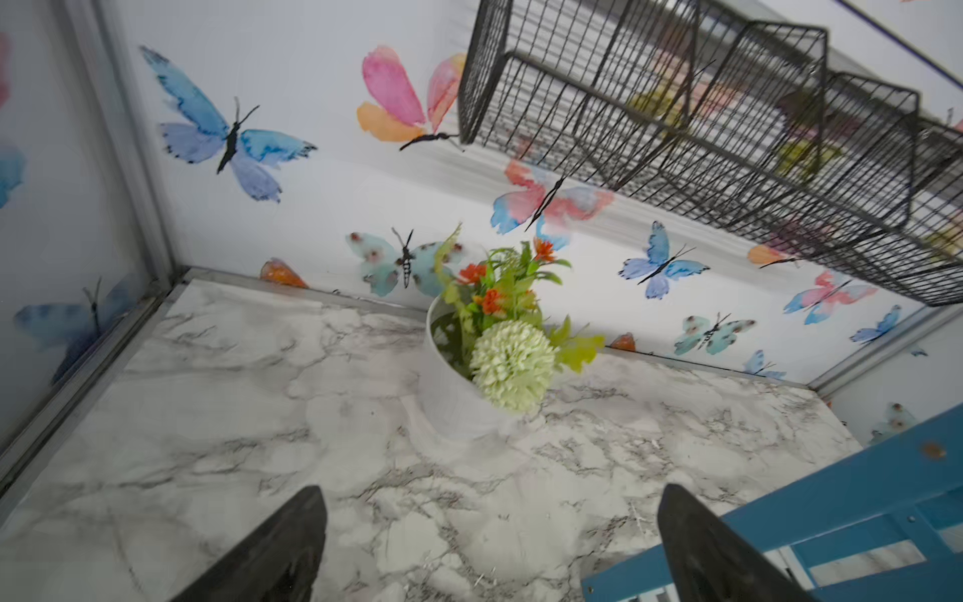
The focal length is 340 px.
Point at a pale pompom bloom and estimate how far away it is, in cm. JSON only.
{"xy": [513, 356], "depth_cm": 24.5}
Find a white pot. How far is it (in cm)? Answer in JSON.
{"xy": [463, 415], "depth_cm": 30.8}
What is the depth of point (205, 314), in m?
0.36
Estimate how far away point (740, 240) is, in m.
0.48
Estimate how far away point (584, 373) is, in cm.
51.0
